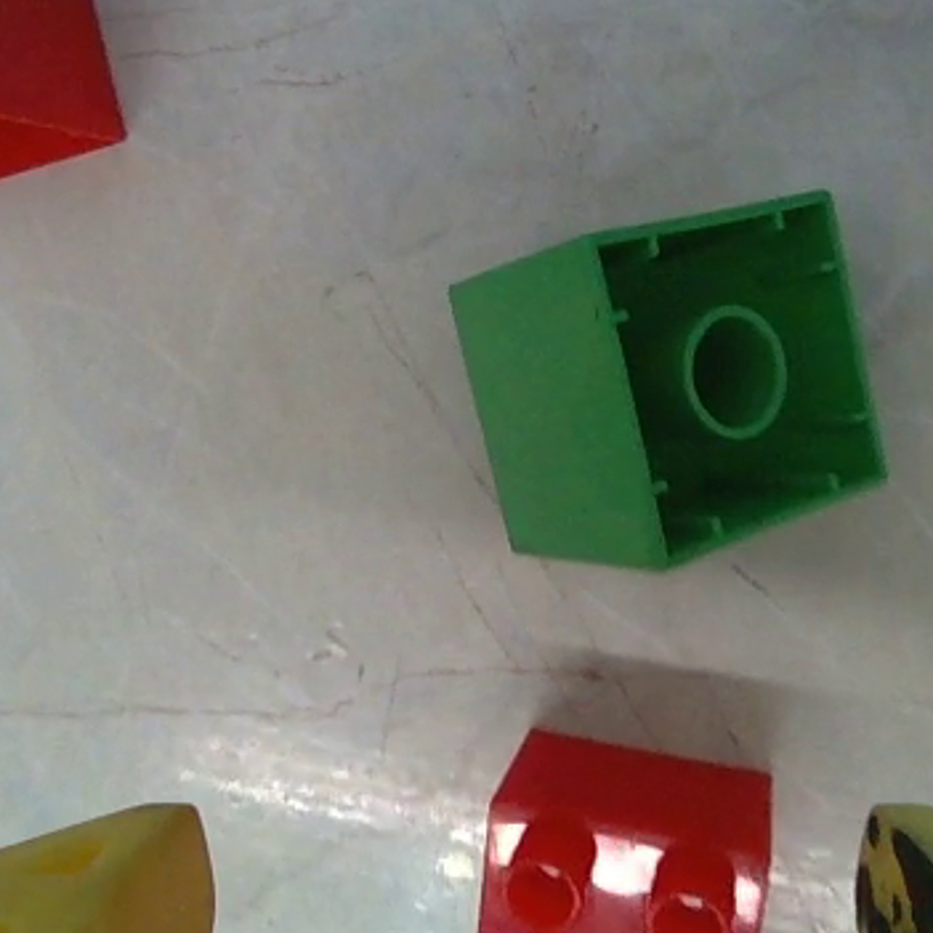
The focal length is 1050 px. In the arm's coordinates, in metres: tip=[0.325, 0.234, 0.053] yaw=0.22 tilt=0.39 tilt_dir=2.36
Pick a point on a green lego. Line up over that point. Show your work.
Green lego: pixel (668, 370)
Where the gripper would land: (603, 700)
Offset right in the image ~ 0.011 m
Offset up in the image ~ 0.043 m
Image right, in the arm's axes = (cos(yaw), sin(yaw)) = (cos(0.22), sin(0.22)) = (0.976, 0.218)
Image up, in the arm's axes = (-sin(yaw), cos(yaw)) = (-0.218, 0.976)
Move = offset right * image right + offset up * image up = 0.011 * (0.976, 0.218) + 0.043 * (-0.218, 0.976) = (0.001, 0.044) m
Target = tip + move = (0.325, 0.234) + (0.001, 0.044) = (0.326, 0.278) m
Length of the move = sqrt(0.001**2 + 0.044**2) = 0.044 m
Already lined up (within 0.02 m)? 0.044 >= 0.02, so no
